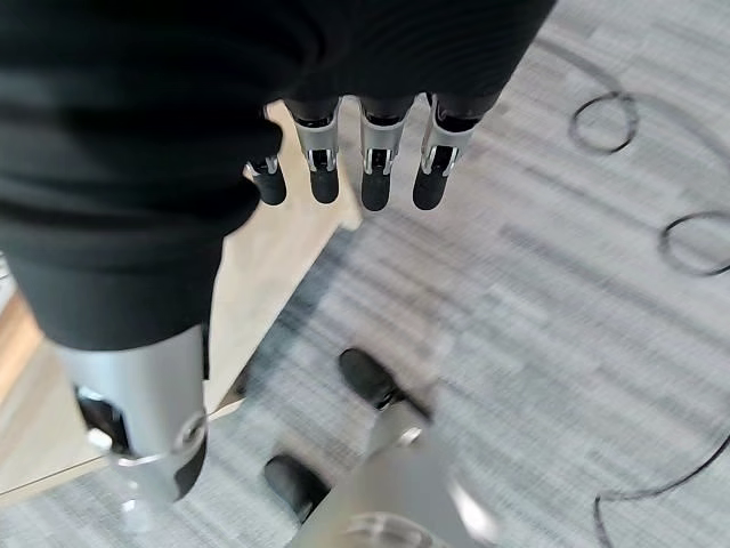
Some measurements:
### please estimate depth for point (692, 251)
~0.579m

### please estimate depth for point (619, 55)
~0.646m

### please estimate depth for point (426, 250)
~0.629m

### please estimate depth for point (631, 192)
~0.607m

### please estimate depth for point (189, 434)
~0.074m

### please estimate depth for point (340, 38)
~0.066m

